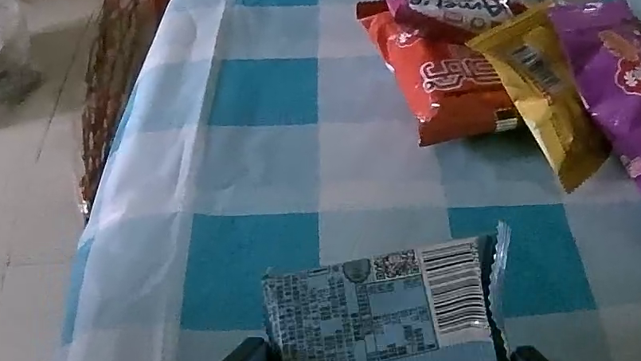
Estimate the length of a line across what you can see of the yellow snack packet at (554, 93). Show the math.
Actual span ≈ 8.2 cm
Endpoints: (506, 21), (601, 164)
Span in the image = √((601 − 506)² + (164 − 21)²) = 172 px
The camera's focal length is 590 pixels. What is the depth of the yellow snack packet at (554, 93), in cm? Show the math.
Depth = focal length × actual span / span in the image = 590 × 8.2 / 172 = 28.1 cm
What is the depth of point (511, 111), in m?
0.27
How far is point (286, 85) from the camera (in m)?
0.30
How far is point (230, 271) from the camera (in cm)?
22.7
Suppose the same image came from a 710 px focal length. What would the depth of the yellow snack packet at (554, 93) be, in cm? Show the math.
Depth = focal length × actual span / span in the image = 710 × 8.2 / 172 = 33.8 cm
